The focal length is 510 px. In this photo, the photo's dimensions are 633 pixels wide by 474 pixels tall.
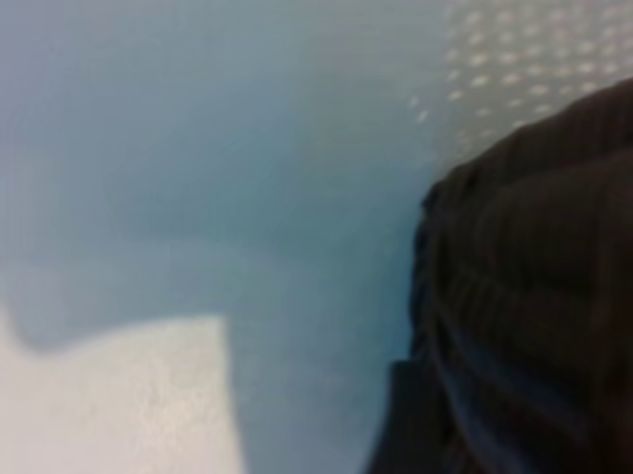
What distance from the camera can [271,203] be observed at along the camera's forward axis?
0.15 m

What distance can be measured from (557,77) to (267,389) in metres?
0.15

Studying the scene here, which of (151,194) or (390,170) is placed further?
(390,170)

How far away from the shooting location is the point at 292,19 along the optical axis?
14.4cm

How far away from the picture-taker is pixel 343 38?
0.502ft

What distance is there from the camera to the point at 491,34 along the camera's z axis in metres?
0.18

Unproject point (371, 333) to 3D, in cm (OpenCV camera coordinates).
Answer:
(1.7, 3.8, 17.8)

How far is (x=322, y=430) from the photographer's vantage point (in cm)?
17.6

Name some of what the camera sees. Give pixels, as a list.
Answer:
- basket wall [524, 297]

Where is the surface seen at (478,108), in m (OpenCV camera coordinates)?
(0.055, -0.041, 0.182)

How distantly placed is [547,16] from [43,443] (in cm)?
21.2

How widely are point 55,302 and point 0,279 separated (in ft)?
0.04

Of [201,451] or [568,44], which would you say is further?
[568,44]

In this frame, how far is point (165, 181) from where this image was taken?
13.6cm

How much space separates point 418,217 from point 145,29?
10.3 cm

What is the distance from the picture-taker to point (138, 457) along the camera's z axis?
0.15 meters

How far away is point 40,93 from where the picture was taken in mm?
120

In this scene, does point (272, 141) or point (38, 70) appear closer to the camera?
point (38, 70)
